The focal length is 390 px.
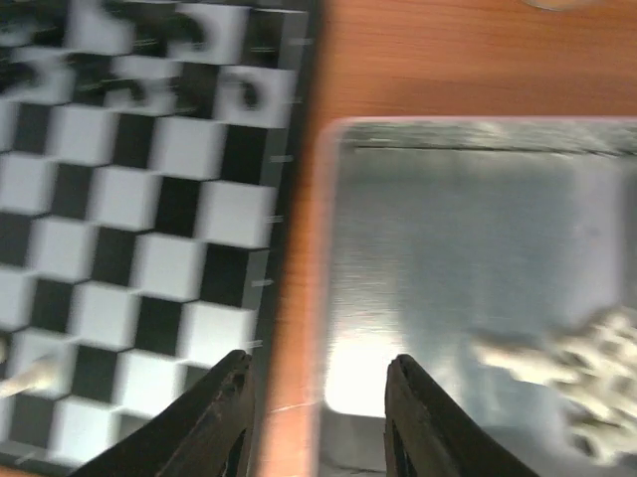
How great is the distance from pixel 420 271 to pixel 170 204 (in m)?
0.137

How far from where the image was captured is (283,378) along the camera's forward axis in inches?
8.34

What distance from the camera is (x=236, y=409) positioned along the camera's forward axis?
0.077 metres

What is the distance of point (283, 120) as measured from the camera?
0.668 feet

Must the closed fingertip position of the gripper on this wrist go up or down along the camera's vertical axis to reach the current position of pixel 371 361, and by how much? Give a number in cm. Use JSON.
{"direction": "down", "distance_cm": 3.3}

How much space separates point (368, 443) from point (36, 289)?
0.199m

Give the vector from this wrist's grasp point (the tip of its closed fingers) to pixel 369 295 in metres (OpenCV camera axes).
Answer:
(0.026, -0.001, 0.110)

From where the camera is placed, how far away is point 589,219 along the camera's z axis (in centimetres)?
19.6

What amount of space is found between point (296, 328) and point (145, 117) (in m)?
0.142

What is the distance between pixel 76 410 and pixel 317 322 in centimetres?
13.8

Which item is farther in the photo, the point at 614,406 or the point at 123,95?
the point at 123,95

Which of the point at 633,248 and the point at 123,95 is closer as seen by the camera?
the point at 633,248

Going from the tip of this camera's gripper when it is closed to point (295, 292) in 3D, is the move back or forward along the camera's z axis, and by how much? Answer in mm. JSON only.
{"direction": "forward", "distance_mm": 117}

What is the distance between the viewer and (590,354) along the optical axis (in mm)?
192

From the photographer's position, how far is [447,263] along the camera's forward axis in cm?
20.3

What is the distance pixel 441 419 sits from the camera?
0.061 meters

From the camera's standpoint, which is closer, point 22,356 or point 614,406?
point 614,406

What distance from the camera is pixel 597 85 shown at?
7.92 inches

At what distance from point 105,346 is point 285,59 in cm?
18.1

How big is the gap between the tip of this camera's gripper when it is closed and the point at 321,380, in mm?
120

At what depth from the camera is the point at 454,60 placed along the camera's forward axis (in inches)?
8.29

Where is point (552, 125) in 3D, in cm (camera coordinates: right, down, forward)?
(9.8, -4.6, 16.1)

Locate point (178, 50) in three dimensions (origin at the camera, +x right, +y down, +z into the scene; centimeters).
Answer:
(-7.6, -10.2, 21.2)

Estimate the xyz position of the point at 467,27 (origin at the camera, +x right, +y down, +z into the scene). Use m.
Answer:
(0.082, -0.115, 0.211)

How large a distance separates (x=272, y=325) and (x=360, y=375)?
0.054m
